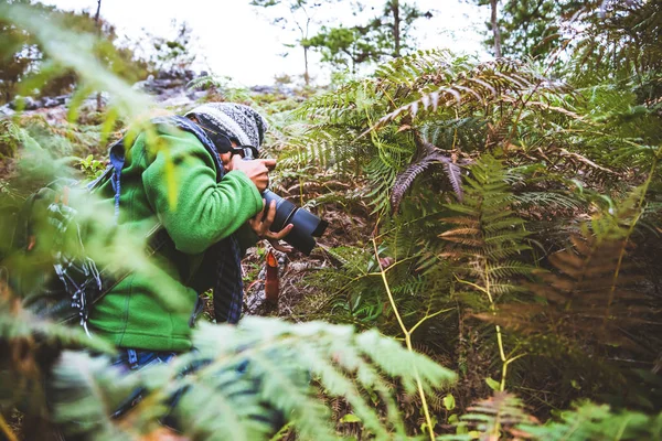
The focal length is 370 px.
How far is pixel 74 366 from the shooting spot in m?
0.43

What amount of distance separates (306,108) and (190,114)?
49 cm

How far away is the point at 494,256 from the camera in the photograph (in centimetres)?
98

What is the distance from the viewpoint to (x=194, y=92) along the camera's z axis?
371 inches

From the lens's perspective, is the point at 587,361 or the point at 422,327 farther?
the point at 422,327

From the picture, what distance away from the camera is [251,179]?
4.48ft

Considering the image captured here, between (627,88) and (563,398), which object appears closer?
(563,398)

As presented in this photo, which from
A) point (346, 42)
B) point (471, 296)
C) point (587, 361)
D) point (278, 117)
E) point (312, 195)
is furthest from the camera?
point (346, 42)

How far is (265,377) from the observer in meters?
0.47

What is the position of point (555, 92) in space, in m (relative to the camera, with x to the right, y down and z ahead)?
(0.72, -0.41, 1.20)

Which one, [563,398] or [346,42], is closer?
[563,398]

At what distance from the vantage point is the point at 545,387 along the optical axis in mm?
963

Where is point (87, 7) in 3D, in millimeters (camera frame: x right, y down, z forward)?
(-460, -404, 709)

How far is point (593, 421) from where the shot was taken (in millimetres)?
588

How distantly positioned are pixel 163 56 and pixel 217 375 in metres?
13.4

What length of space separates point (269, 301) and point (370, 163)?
873 millimetres

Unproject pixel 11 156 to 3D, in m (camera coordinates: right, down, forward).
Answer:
(-2.47, -0.50, 2.90)

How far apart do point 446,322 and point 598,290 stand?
1.68ft

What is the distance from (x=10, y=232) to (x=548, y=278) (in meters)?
0.87

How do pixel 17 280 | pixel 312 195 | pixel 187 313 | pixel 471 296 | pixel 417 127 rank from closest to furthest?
pixel 17 280, pixel 471 296, pixel 187 313, pixel 417 127, pixel 312 195

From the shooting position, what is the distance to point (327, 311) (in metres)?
1.50

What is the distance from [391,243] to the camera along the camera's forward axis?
1281 millimetres

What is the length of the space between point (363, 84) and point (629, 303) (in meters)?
1.09
